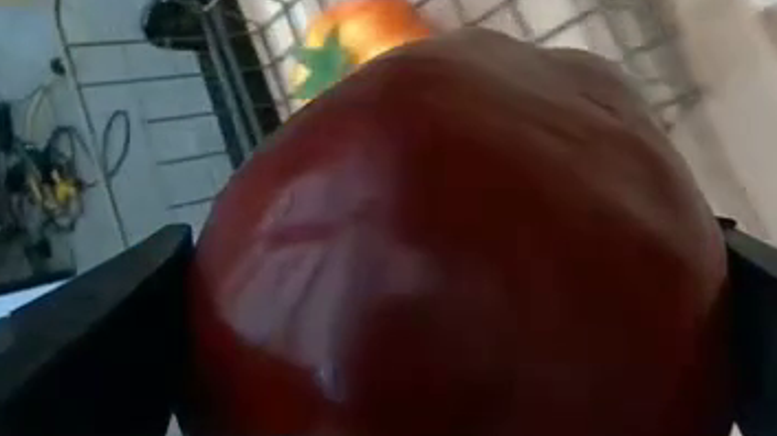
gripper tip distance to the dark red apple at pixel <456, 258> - 3.4 centimetres.
